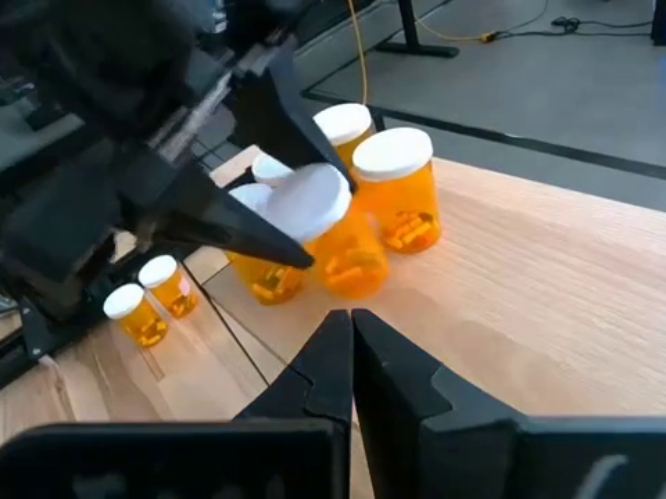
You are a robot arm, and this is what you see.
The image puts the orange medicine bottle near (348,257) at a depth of 255mm.
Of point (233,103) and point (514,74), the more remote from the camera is point (514,74).
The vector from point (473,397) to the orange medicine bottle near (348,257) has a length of 191mm.
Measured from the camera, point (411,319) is 244mm away.
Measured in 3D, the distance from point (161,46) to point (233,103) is 50mm.
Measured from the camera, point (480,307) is 234mm away.
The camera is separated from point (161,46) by 170mm.
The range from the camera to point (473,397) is 65mm.
